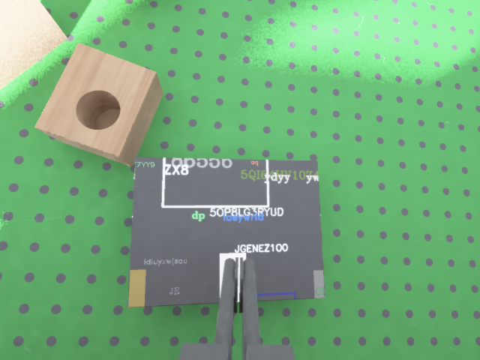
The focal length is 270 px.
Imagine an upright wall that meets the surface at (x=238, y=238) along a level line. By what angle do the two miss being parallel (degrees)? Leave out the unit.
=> 90
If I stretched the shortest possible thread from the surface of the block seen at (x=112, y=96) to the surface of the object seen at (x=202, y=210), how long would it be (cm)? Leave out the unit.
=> 1.0
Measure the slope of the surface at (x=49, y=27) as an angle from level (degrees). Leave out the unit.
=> 90
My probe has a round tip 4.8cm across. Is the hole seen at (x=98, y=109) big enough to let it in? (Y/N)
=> N
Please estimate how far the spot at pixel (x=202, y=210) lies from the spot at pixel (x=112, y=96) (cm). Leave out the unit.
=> 11.8
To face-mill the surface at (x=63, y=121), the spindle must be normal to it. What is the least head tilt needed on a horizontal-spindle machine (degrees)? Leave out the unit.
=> 90
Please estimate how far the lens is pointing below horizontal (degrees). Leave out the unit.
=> 79
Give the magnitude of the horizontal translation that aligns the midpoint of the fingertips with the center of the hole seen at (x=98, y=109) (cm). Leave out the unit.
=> 16.0
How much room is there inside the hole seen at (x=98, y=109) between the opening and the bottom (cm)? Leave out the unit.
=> 3.7
